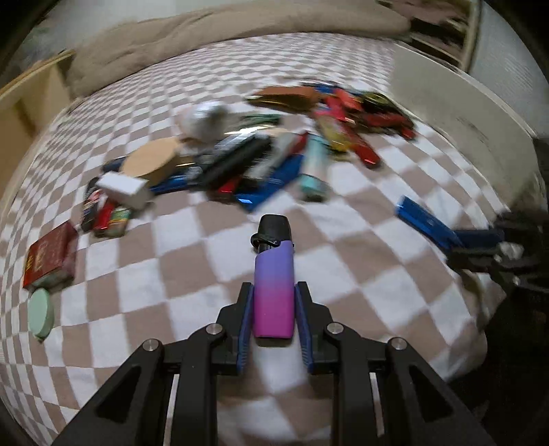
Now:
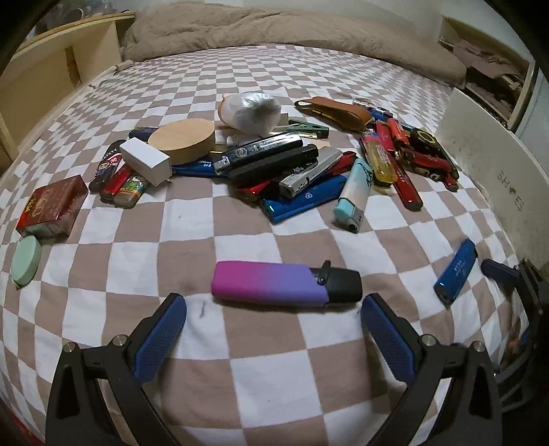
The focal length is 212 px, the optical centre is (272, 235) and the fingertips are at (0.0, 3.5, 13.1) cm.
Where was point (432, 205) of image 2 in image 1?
[393, 159]
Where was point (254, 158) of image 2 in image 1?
[218, 161]
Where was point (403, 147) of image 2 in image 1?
[355, 113]
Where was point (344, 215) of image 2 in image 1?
[309, 190]
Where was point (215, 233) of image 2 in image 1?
[202, 235]
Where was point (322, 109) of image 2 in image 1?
[271, 98]
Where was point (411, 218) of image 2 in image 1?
[373, 176]
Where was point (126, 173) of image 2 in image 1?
[110, 206]
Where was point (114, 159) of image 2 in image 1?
[95, 197]
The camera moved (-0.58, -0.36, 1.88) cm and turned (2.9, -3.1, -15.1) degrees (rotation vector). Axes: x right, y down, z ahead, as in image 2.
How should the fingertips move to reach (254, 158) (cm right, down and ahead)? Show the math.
Match in image 1: (218, 161)
Lens distortion: small
With the camera's turn undone = (218, 161) rotated by (-2.9, 3.1, 15.1) degrees = (250, 164)
Disparity in y = 164 - 158 = 6 px, too small to triangulate
Depth by eye ≈ 16.2 cm
Right of the camera ≈ -1.4 cm
Down from the camera ≈ -6.2 cm
Offset = (right, down, depth) - fingertips = (-1.4, -6.2, 16.2) - (0.0, 3.5, 13.1) = (-1.4, -9.7, 3.1) cm
Between the fingers? no
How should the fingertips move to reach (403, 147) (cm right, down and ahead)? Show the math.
Match in image 1: (355, 113)
Lens distortion: too large to triangulate
Depth by eye ≈ 20.9 cm
Right of the camera ≈ 16.3 cm
Down from the camera ≈ -11.0 cm
Offset = (right, down, depth) - fingertips = (16.3, -11.0, 20.9) - (0.0, 3.5, 13.1) = (16.3, -14.5, 7.8) cm
Between the fingers? no
